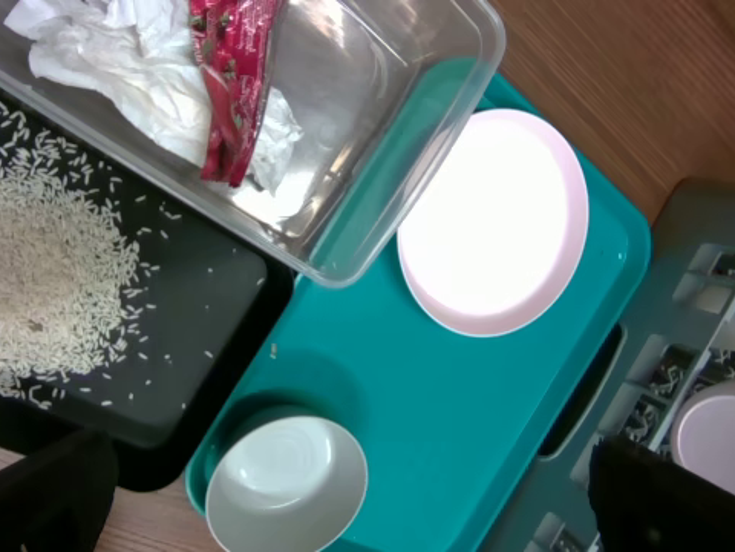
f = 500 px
To point directly at the cup @ (287, 489), which way does the arm need to shift in the wrist camera view, upward or downward?
=> down
How far is the cup @ (287, 489) beyond where the jaws currently end, along the gripper axis (cm)?
=> 22.1
What's the straight-line gap from fingertip to the red wrapper (cm)?
=> 27.0
left or right of the jaws: the cup @ (287, 489)
=> left
